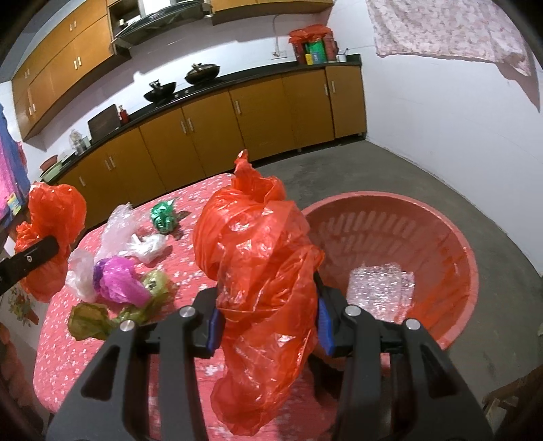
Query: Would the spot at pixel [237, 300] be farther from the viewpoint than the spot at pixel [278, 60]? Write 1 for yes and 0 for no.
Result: 0
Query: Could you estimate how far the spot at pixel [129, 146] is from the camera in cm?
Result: Close to 131cm.
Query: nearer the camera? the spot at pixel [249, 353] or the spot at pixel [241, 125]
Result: Going with the spot at pixel [249, 353].
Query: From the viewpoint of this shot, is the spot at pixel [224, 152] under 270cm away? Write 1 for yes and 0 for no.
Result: 1
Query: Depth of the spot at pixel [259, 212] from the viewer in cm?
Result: Close to 10cm.
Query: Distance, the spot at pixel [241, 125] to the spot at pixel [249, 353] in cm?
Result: ~163cm
